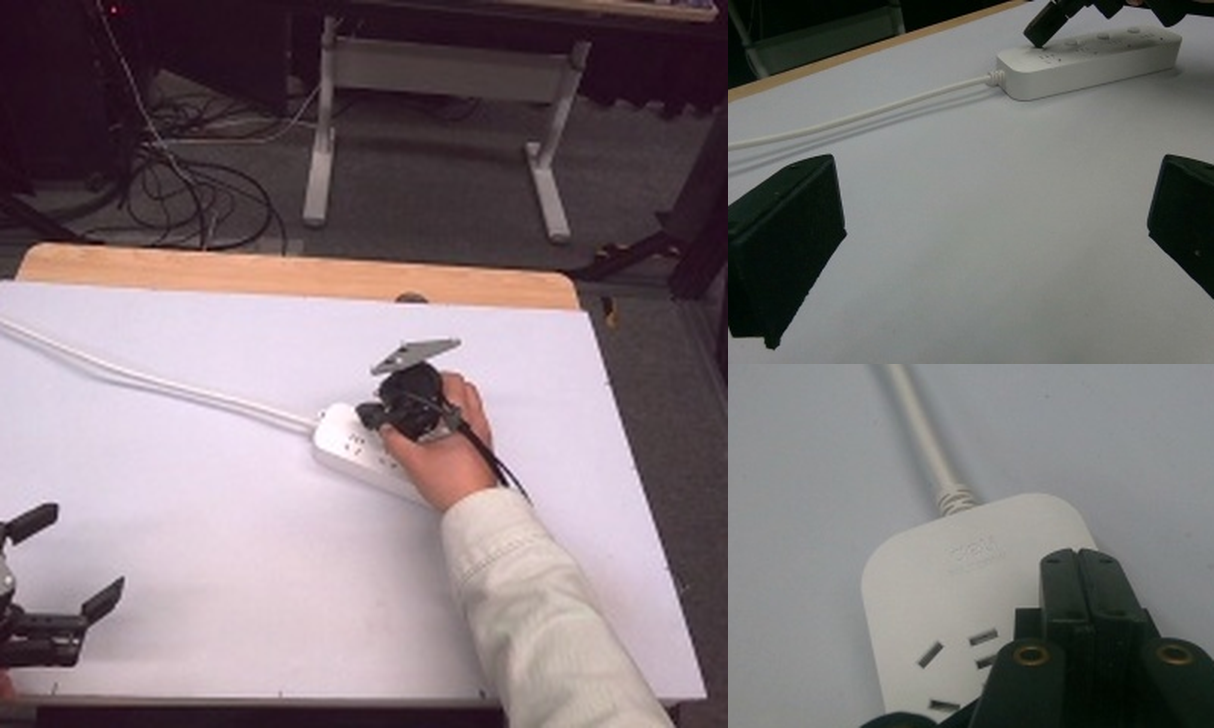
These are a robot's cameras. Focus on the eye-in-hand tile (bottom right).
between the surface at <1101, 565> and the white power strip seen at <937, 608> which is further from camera white power strip seen at <937, 608>
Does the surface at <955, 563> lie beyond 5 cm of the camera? yes
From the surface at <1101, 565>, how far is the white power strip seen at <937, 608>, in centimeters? 4.8
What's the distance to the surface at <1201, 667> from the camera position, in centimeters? 6.1
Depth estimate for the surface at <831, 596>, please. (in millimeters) 159
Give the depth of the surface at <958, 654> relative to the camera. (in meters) 0.111
